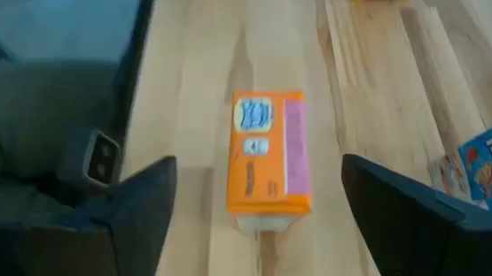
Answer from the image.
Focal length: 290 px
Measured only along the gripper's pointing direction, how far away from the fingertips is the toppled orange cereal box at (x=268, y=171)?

About 0.031 meters

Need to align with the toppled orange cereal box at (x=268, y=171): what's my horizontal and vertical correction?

Right: 0.006 meters / down: 0.021 meters

